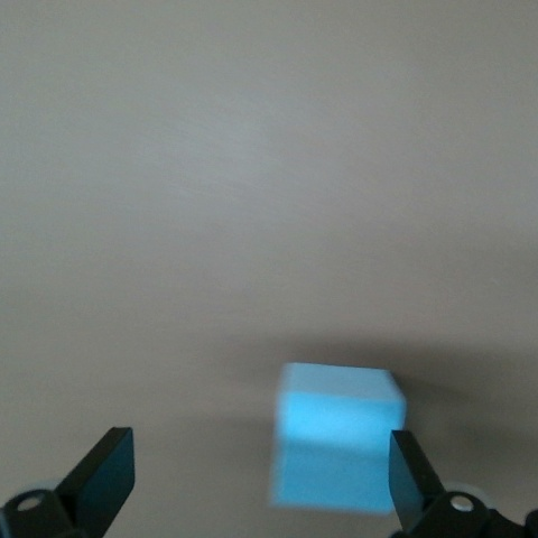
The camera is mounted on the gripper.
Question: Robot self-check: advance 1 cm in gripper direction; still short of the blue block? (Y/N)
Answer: Y.

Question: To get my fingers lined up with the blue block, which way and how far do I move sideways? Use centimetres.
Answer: Right by 3.1 cm.

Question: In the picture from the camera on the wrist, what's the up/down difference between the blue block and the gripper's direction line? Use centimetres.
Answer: Up by 0.1 cm.

